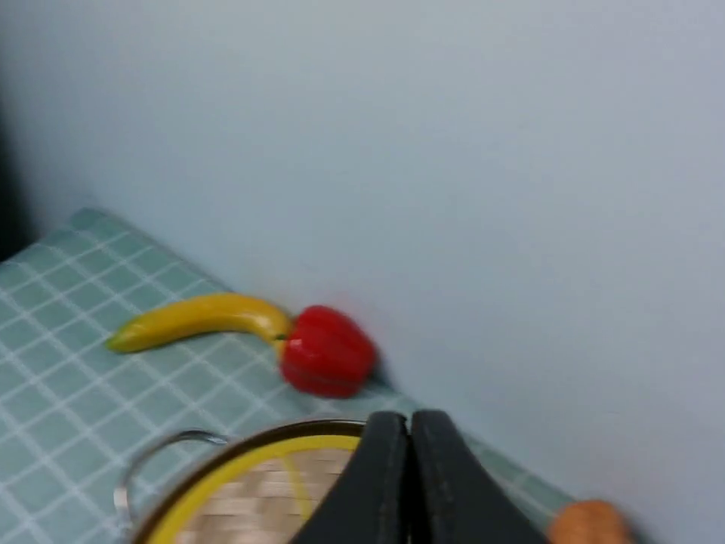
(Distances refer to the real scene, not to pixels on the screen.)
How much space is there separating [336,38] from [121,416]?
0.390 m

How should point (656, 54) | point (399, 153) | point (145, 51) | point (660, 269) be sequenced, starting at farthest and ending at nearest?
point (145, 51), point (399, 153), point (660, 269), point (656, 54)

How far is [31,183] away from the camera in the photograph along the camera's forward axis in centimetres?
94.6

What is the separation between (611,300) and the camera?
42.7cm

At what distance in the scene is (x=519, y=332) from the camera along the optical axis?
50.0 centimetres

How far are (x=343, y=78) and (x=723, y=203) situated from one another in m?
0.255

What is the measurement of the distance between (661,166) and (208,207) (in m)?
0.447

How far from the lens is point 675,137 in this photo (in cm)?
34.5

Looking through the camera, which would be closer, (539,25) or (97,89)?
(539,25)

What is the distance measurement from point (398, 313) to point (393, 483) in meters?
0.492

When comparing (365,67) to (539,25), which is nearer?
(539,25)

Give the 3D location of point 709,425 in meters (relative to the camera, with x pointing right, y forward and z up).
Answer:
(0.222, 0.431, -0.098)

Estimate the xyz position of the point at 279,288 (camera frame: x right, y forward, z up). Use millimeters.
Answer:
(-82, 678, -16)

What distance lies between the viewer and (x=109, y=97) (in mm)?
694

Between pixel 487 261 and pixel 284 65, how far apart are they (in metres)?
0.206

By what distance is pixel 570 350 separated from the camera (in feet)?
1.556

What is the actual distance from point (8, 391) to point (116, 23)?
0.354m

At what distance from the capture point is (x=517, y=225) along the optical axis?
1.461 feet

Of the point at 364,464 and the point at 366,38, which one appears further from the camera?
the point at 366,38

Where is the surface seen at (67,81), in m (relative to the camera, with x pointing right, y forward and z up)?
(-0.306, 0.732, 0.197)

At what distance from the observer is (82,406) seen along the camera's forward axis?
2.109ft

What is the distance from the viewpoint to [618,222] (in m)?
0.393

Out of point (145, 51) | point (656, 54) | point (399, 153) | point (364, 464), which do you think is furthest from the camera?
point (145, 51)
